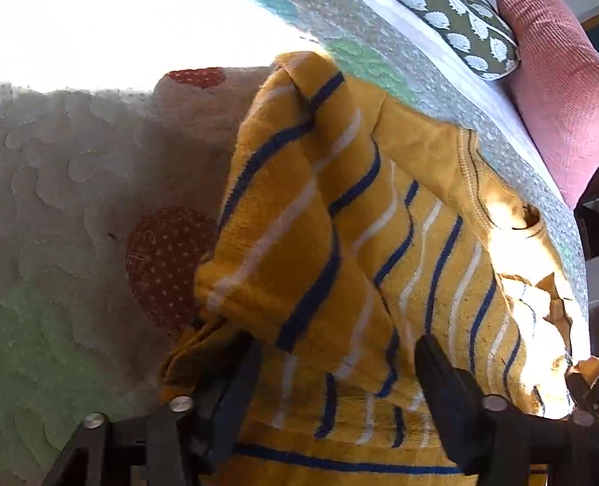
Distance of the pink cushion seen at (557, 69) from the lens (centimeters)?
27.4
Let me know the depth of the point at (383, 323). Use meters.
0.115
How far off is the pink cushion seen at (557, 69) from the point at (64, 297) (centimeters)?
53.2
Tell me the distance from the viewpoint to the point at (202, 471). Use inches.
2.4
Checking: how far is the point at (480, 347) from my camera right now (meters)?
0.160
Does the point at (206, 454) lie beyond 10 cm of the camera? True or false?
False
